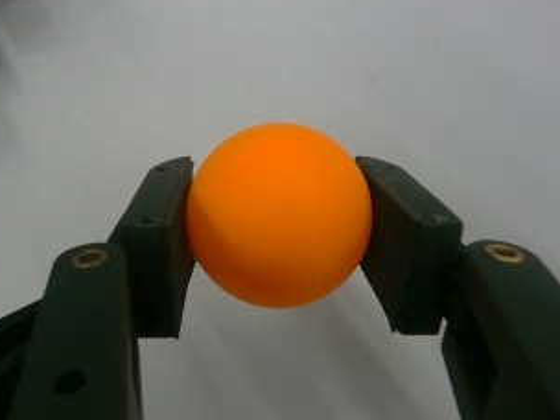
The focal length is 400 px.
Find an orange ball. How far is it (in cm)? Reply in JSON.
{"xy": [279, 212], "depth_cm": 7.5}
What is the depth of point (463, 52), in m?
0.166
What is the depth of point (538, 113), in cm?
14.9
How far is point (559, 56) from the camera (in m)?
0.156
